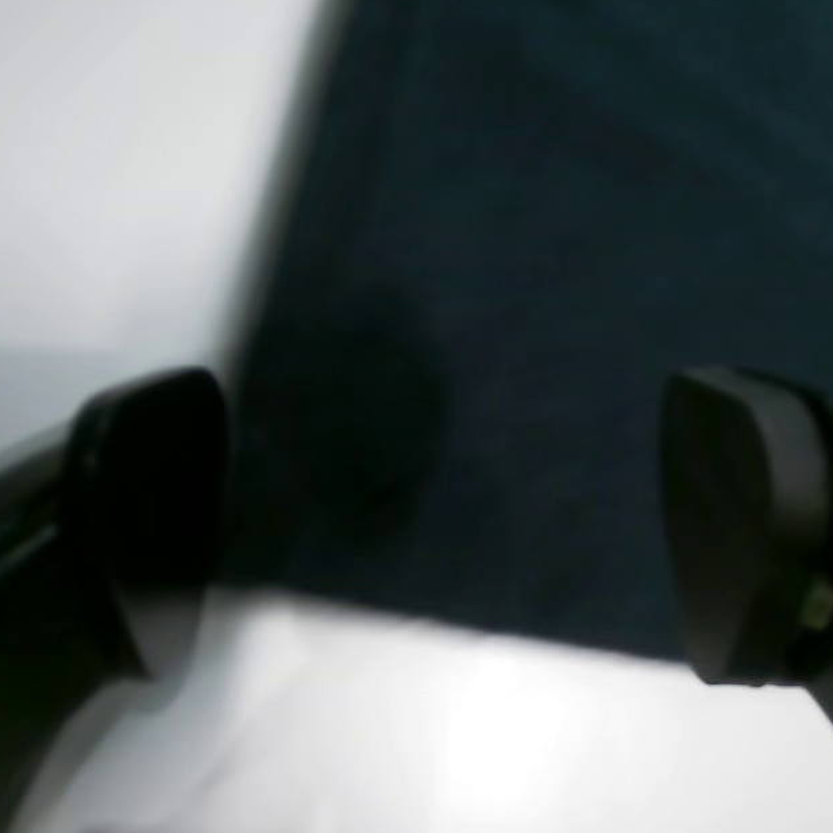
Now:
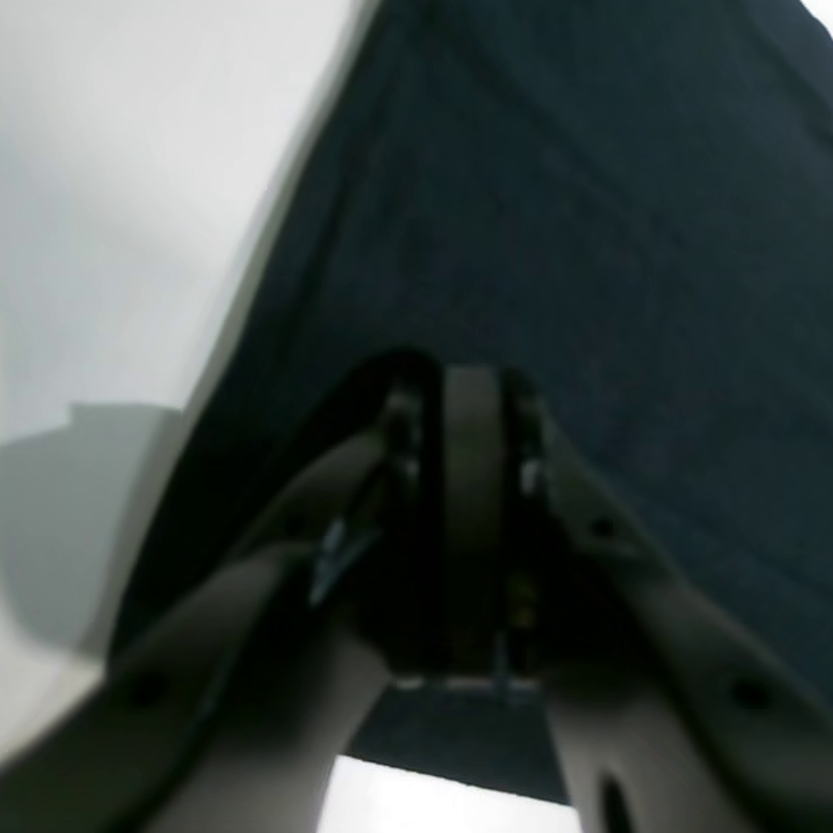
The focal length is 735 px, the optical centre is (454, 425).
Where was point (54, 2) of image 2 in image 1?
out of view
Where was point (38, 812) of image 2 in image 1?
on the gripper
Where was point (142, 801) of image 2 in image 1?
on the gripper
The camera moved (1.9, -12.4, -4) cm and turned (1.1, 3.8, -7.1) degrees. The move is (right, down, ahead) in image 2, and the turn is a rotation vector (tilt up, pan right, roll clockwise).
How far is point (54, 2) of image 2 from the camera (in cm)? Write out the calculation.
Same point in image 1: out of view, so can't triangulate
Estimated depth ≈ 15.3 cm
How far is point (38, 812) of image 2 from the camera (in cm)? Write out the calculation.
Same point in image 1: it moves with the camera, so can't triangulate
Estimated depth ≈ 5.2 cm
